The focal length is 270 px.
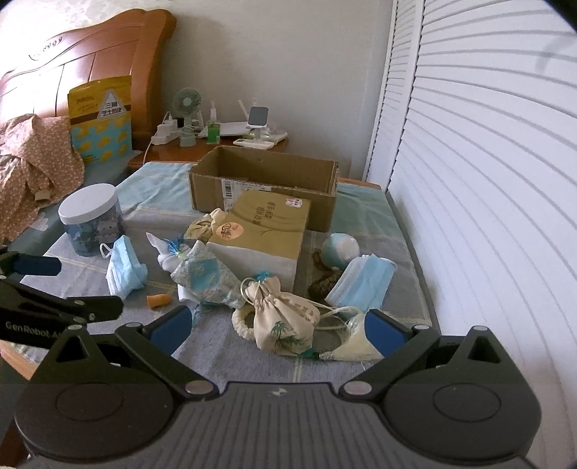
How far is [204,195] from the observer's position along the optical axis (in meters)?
0.403

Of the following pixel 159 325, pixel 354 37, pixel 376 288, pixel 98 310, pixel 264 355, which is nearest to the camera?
pixel 159 325

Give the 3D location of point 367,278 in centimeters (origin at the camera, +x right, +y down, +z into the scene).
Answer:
(9.2, 3.2, 27.4)

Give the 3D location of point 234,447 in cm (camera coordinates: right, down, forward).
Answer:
(-0.8, 3.6, 3.8)

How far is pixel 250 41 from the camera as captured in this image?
2.687ft

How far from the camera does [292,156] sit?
471 millimetres

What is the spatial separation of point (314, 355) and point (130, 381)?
0.685 feet

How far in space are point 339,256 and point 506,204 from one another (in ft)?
0.641

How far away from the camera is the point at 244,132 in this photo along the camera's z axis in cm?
91.9

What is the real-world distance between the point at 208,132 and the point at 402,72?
26.00 inches

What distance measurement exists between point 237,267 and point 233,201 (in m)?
0.152

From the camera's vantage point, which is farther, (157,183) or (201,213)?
(157,183)

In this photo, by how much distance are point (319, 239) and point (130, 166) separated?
712 mm

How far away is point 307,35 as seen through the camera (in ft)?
2.566

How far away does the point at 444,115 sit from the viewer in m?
0.316

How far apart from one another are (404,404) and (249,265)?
238 millimetres

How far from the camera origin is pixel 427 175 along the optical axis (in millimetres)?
381

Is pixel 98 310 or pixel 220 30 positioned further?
pixel 220 30

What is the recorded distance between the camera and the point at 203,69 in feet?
2.946

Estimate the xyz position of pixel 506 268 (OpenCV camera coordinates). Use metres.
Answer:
(0.204, 0.018, 0.179)

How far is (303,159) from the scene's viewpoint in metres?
0.470

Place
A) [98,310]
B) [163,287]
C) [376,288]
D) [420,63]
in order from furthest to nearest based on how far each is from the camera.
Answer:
[420,63] → [163,287] → [376,288] → [98,310]

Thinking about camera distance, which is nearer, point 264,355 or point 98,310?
point 98,310
